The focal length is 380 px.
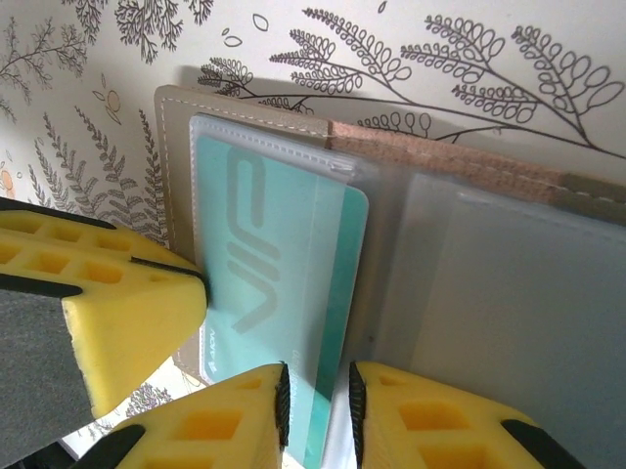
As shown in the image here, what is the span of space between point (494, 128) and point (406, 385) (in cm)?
5.2

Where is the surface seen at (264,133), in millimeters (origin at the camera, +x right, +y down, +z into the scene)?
(-12, -23, 88)

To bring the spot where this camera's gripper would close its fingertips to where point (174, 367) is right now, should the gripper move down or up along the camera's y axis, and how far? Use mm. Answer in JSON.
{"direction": "down", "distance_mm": 20}

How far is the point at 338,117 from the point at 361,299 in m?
0.041

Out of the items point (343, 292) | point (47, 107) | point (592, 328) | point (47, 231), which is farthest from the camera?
point (47, 107)

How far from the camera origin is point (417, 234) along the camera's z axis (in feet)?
0.243

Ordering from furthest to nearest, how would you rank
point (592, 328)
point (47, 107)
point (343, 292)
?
1. point (47, 107)
2. point (343, 292)
3. point (592, 328)

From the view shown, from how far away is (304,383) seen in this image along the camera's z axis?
99 millimetres

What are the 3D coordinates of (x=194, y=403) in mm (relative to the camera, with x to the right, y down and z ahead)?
(-22, 31, 70)

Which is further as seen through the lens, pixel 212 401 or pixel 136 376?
pixel 136 376

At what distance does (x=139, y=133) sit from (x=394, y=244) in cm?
10.0

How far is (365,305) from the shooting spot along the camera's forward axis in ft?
0.280

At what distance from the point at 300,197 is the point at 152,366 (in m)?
0.063

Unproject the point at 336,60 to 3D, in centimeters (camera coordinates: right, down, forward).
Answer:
(0.5, -3.8, 8.4)

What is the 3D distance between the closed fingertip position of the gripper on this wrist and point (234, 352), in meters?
0.035

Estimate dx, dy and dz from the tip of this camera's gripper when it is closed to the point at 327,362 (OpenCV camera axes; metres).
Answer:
(0.002, -0.005, -0.001)

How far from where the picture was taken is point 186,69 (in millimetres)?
110

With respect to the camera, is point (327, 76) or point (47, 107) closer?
point (327, 76)

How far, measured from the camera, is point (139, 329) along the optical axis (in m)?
0.097

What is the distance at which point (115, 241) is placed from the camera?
11.8 centimetres

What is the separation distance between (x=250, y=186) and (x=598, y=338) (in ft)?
0.245

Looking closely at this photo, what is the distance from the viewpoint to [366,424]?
74 mm

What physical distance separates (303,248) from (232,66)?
0.053 meters

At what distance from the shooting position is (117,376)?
94 millimetres

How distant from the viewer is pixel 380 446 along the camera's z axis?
0.202 ft

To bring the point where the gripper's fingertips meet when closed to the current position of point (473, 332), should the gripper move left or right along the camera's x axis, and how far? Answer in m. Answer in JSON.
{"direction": "right", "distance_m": 0.029}
